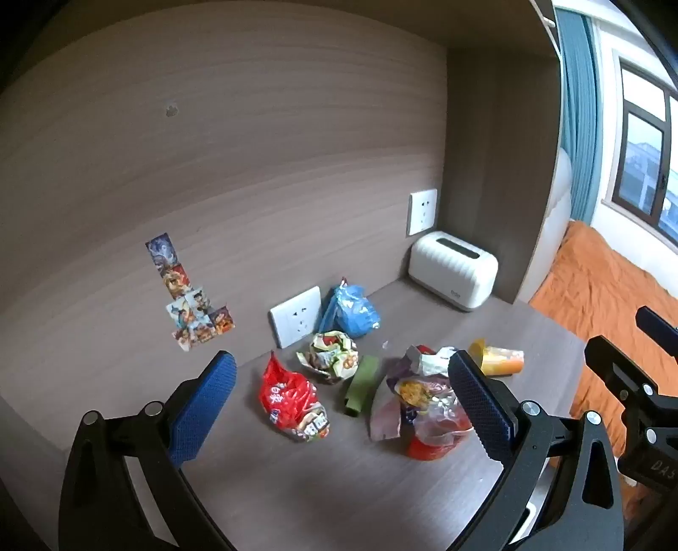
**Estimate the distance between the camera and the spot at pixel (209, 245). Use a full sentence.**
The picture puts the spot at pixel (209, 245) at a depth of 10.4 inches.

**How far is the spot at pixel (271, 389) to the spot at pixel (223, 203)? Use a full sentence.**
A string stretched from the spot at pixel (271, 389) to the spot at pixel (223, 203) would measure 8.7 inches.

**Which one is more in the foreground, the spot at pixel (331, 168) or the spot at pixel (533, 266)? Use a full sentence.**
In this photo, of the spot at pixel (331, 168) and the spot at pixel (533, 266), the one closer to the camera is the spot at pixel (331, 168).

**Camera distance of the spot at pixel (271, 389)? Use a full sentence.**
The spot at pixel (271, 389) has a depth from the camera of 11.4 inches.

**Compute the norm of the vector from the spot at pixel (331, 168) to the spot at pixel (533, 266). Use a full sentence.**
The distance separating the spot at pixel (331, 168) and the spot at pixel (533, 266) is roughly 27.2 inches.

